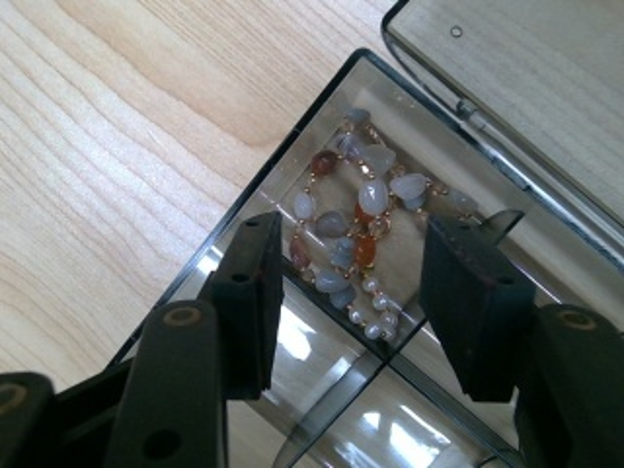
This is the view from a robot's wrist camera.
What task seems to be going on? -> The gripper seems to be picking up or placing something in a compartment of a clear box.
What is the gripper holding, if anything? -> Nothing clearly held; its jaws are open
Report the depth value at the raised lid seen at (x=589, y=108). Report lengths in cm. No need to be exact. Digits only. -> 14
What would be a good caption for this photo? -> An open black gripper hovers over beaded jewelry in a clear divided box on a wooden surface.
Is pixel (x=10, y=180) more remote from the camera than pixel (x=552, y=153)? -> Yep
